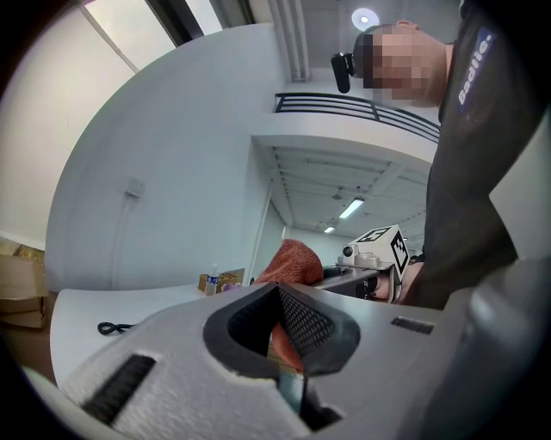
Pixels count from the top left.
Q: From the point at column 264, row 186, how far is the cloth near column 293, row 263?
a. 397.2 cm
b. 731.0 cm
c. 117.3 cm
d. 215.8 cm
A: d
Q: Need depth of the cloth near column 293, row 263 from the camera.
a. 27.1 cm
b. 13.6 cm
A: b
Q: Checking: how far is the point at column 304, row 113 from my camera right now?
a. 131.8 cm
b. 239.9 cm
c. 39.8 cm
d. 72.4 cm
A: a
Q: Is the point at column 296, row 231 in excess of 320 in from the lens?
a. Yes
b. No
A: b
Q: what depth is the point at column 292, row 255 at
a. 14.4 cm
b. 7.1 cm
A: a
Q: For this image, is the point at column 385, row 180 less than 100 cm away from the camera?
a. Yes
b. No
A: b
